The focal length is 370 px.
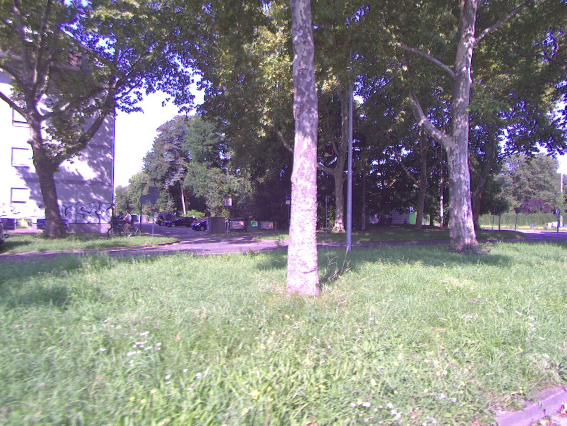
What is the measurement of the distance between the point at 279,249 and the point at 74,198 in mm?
23533

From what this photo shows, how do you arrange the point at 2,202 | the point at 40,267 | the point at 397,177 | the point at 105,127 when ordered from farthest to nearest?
the point at 397,177
the point at 105,127
the point at 2,202
the point at 40,267

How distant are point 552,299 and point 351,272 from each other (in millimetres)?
3004

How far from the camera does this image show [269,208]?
36.1 meters

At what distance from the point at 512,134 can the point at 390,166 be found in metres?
15.4

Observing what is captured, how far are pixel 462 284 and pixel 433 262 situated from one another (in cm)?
225

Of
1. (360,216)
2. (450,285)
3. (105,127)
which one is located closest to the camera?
(450,285)

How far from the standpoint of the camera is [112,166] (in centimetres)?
2877

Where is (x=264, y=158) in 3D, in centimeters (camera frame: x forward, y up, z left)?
(3551, 507, 192)

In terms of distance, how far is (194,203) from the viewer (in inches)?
2996

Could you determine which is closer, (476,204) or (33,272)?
(33,272)

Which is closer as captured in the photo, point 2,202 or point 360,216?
point 2,202

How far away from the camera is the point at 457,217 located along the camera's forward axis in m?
12.9

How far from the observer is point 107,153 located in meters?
28.4

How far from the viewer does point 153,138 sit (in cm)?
6796

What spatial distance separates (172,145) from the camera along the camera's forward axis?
209ft

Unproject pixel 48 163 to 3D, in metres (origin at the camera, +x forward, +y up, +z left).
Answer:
(17.81, 2.36, 11.72)

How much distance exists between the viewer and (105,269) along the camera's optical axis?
633 centimetres

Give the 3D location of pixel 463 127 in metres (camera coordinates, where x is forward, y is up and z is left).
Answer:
(12.86, 2.82, -6.13)

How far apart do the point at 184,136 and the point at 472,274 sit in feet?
166

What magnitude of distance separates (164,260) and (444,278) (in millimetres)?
5120

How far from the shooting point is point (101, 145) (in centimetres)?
2825
